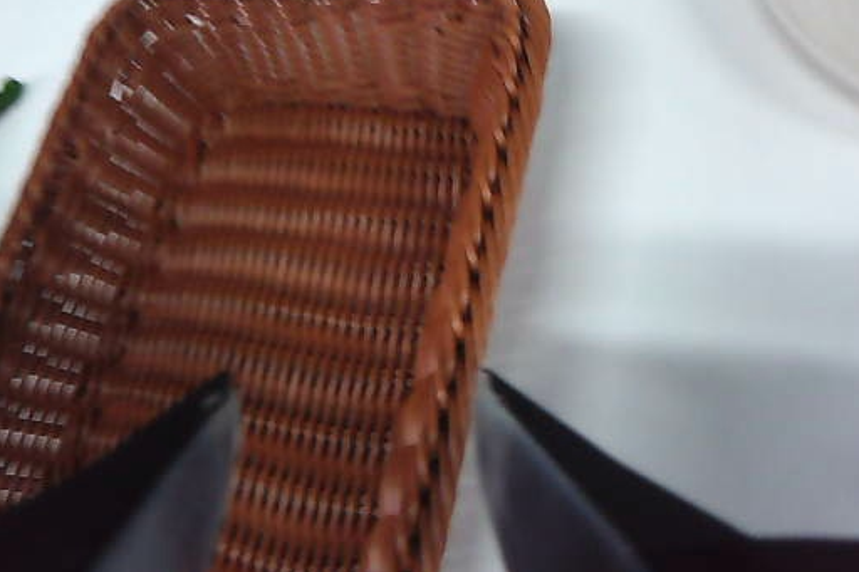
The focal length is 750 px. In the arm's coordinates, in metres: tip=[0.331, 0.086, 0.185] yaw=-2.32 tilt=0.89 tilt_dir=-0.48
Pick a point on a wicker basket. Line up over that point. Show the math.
Wicker basket: at (296, 249)
Spot straight below the gripper: (498, 531)
Error right in the image ≈ -0.075 m
Error up in the image ≈ 0.115 m
Image right, in the arm's axes = (cos(yaw), sin(yaw)) = (cos(-2.32), sin(-2.32)) = (-0.681, -0.732)
Image up, in the arm's axes = (-sin(yaw), cos(yaw)) = (0.732, -0.681)
Move = error right · image right + error up · image up = -0.075 · (-0.681, -0.732) + 0.115 · (0.732, -0.681) = (0.135, -0.023) m
Goal = tip + move = (0.331, 0.086) + (0.135, -0.023) = (0.466, 0.063) m
Length of the move = √(0.135² + (-0.023)²) = 0.137 m
Lined up before moving (within 0.02 m)? 0.137 ≥ 0.02, so no
